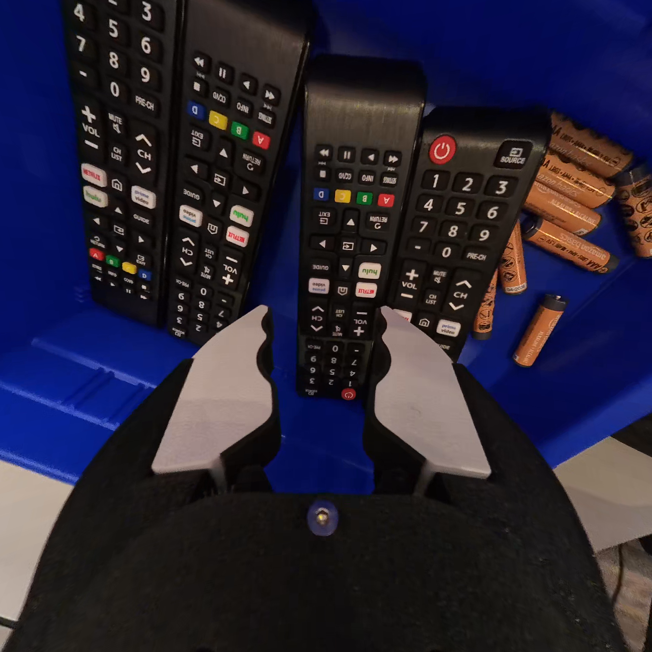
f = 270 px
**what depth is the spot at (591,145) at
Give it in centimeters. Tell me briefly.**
The spot at (591,145) is at a depth of 10.3cm.

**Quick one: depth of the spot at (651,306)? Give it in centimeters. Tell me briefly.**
The depth at the spot at (651,306) is 11.7cm.

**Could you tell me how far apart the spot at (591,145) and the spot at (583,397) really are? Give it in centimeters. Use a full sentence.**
The distance separating the spot at (591,145) and the spot at (583,397) is roughly 10.8cm.

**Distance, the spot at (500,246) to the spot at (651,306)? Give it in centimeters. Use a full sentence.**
In the real scene, the spot at (500,246) and the spot at (651,306) are separated by 7.2cm, point to point.

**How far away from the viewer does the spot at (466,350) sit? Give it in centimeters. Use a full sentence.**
The range from the camera to the spot at (466,350) is 17.0cm.

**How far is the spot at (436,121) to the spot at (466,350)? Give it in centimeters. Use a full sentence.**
Between the spot at (436,121) and the spot at (466,350), the distance is 12.3cm.

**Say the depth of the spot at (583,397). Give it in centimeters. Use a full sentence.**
Relative to the camera, the spot at (583,397) sits at a depth of 13.0cm.

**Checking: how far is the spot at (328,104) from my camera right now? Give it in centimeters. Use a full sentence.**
In camera coordinates, the spot at (328,104) has a depth of 9.6cm.

